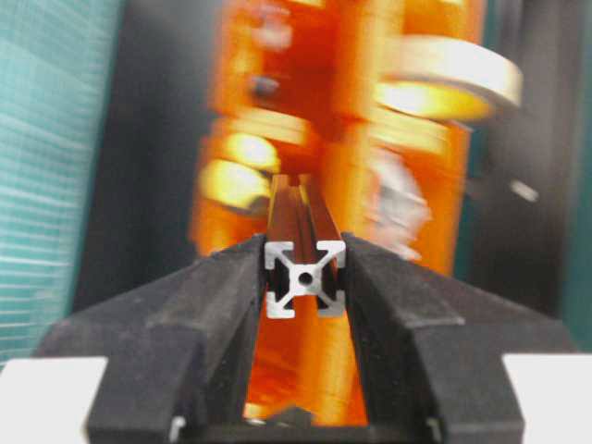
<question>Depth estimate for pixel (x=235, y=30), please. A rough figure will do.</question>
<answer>44 centimetres.</answer>
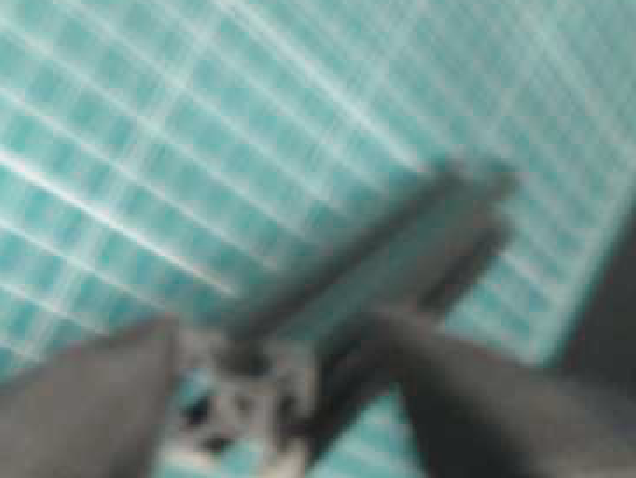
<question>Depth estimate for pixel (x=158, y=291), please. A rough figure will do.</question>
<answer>24 centimetres.</answer>
